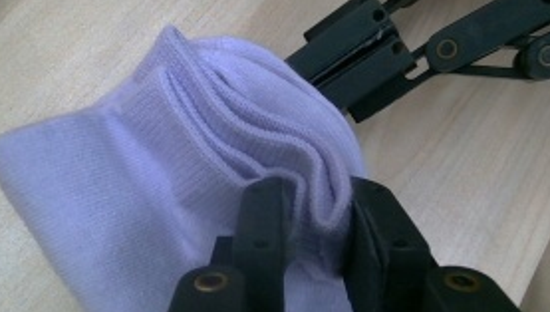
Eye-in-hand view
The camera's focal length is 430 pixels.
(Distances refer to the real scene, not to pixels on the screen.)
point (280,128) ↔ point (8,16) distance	8.9 cm
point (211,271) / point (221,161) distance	2.8 cm
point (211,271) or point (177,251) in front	point (211,271)
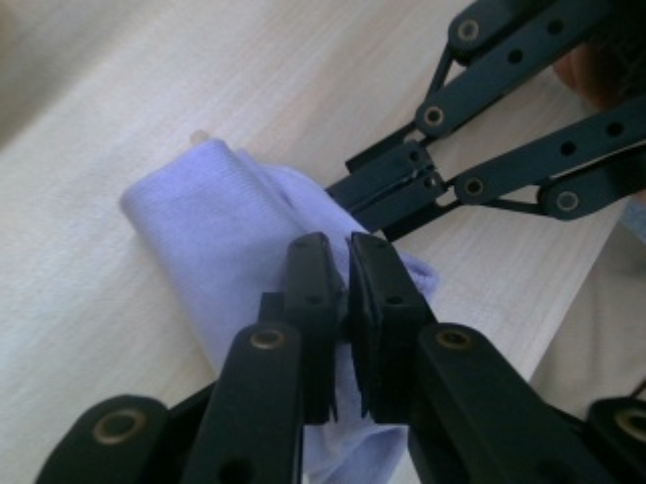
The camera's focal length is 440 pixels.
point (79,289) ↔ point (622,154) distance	14.9 cm
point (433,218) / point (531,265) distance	7.5 cm
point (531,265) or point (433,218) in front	point (433,218)
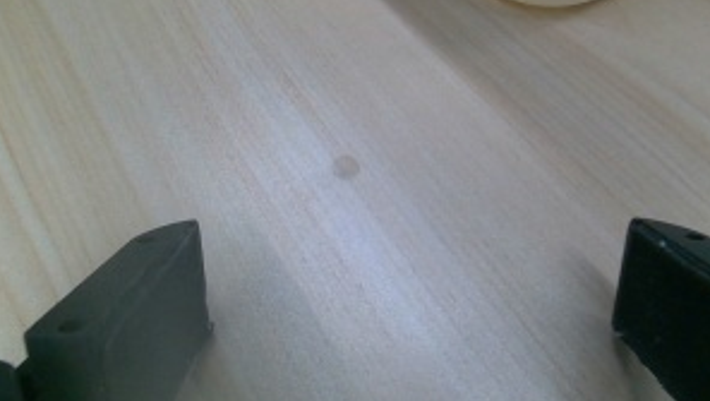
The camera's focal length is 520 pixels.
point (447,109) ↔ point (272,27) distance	5.4 cm
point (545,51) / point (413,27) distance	3.5 cm
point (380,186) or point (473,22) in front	point (380,186)
